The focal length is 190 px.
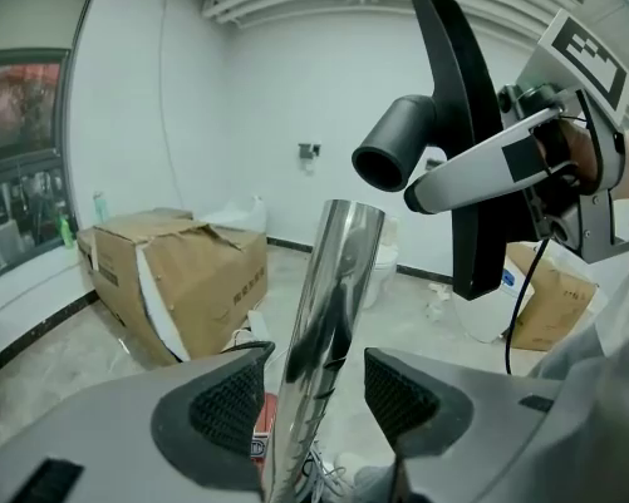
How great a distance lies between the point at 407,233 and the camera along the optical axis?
1.691 metres

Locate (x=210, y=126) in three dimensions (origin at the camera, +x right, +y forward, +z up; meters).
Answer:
(-1.058, 1.593, 1.287)

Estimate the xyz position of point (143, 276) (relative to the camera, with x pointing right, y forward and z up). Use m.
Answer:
(-0.534, 0.472, -0.075)

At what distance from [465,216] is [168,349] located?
2.944ft

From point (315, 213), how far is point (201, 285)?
1.372 metres

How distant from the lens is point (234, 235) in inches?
43.78

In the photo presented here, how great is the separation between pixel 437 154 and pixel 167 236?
190.9 centimetres

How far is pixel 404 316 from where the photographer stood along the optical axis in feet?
4.145

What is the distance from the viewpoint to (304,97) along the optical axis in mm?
1460

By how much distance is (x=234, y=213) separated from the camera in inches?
64.02

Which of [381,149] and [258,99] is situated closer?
[381,149]

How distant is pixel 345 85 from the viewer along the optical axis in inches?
52.74

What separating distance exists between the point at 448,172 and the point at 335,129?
1776 mm

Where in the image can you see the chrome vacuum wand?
(330, 314)

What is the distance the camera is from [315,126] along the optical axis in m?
1.546

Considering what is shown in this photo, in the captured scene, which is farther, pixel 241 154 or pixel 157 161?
pixel 241 154

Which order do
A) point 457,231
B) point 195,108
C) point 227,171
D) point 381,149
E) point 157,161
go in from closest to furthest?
point 381,149 < point 457,231 < point 157,161 < point 195,108 < point 227,171

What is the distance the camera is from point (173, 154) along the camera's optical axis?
4.460 feet
